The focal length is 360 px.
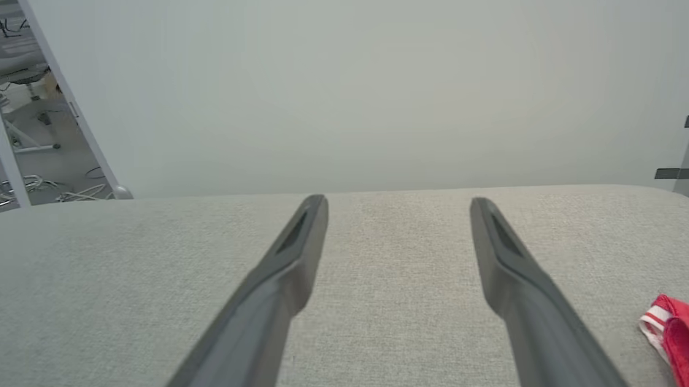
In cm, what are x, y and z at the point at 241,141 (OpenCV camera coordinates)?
(-20.8, -10.7, 75.4)

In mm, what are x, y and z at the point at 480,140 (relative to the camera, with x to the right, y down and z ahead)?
(239, -94, 605)

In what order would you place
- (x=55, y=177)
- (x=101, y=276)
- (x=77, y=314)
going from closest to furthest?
1. (x=77, y=314)
2. (x=101, y=276)
3. (x=55, y=177)

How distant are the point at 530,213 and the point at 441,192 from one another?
0.373 feet

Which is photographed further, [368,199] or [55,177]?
[55,177]

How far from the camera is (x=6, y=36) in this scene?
5.931 feet

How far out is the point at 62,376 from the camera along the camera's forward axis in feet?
0.98

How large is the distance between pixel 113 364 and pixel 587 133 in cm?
66.9

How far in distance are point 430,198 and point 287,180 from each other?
1.319 ft

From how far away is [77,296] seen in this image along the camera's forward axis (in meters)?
0.38

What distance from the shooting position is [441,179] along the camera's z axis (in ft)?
2.19

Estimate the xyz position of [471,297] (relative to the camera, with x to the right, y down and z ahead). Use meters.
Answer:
(0.105, 0.087, 0.293)

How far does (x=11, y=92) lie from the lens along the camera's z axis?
2.08 metres

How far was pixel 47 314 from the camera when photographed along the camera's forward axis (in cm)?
36.2

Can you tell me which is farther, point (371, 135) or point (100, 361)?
point (371, 135)

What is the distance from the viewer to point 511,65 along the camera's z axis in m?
0.52

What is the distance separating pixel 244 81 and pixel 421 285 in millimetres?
530

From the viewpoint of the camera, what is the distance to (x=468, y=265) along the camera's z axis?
0.33 meters

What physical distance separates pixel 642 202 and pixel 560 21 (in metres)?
0.28

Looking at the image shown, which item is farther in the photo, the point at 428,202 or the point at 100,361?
the point at 428,202

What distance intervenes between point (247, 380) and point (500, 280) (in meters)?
0.06

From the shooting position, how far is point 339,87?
629 mm

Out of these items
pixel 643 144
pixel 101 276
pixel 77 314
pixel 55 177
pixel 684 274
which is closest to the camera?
pixel 684 274
